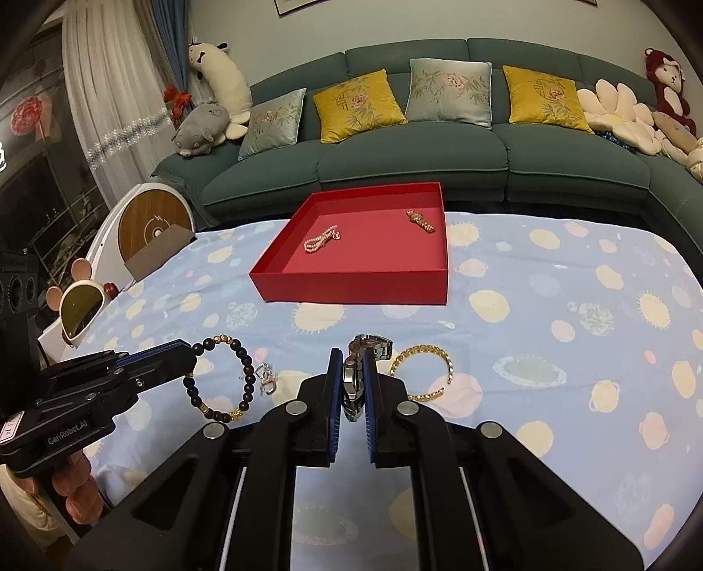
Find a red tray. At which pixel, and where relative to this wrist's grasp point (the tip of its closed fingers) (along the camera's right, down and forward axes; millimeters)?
(352, 288), offset (-1, -33, 170)

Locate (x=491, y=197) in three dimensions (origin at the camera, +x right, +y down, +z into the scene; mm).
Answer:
(521, -325, 876)

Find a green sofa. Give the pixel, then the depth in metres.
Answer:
(440,149), 0.815 metres

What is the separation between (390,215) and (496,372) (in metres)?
0.326

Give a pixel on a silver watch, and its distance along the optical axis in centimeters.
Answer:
(355, 382), 11.1 centimeters

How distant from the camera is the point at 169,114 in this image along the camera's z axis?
1230mm

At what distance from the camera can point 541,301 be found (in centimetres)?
25.0

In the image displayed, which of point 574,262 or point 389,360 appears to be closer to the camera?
point 389,360

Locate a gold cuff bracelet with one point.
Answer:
[424, 371]

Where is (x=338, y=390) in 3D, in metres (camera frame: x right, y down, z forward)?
(-0.005, 0.037, 0.090)

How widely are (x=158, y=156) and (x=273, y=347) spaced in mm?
1721

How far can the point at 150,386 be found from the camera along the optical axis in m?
0.109

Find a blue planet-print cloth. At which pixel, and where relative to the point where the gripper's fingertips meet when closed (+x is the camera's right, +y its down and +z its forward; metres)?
(571, 308), offset (0.247, -0.010, 0.101)

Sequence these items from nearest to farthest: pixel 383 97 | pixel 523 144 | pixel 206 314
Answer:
pixel 206 314 → pixel 523 144 → pixel 383 97

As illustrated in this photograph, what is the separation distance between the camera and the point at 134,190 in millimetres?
901

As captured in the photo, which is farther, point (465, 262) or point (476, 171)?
point (476, 171)

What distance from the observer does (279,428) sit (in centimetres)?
6.8

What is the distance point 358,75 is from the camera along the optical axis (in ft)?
3.990

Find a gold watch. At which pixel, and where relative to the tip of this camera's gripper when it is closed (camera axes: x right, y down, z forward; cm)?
[421, 221], offset (11.1, -13.9, 28.8)

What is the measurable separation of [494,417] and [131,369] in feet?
0.833

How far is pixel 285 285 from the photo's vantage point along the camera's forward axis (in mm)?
325

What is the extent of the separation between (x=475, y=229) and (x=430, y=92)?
102.6 cm

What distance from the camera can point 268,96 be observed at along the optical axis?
1.421 metres
